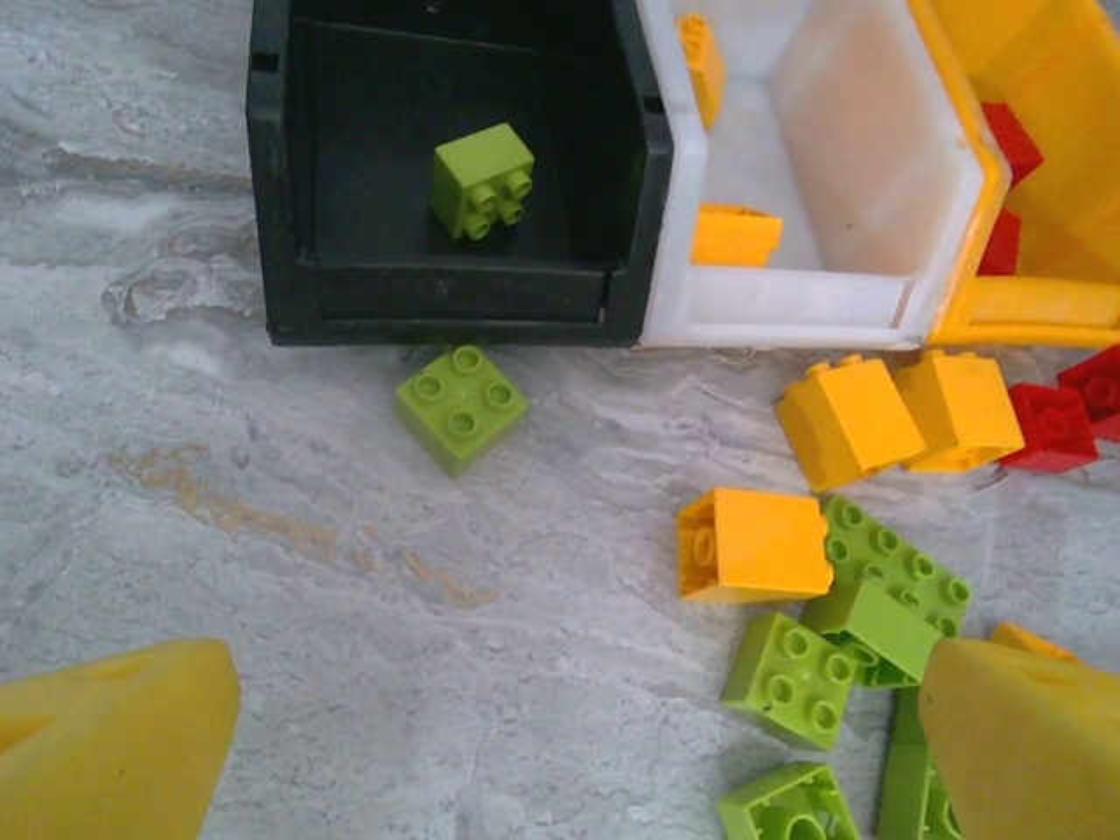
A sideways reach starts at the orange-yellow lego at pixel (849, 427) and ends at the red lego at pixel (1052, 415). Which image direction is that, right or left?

right

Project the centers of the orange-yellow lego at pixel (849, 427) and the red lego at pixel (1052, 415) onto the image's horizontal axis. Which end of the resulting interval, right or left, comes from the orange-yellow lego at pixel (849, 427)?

left

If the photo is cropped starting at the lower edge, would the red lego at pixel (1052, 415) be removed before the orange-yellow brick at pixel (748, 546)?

no

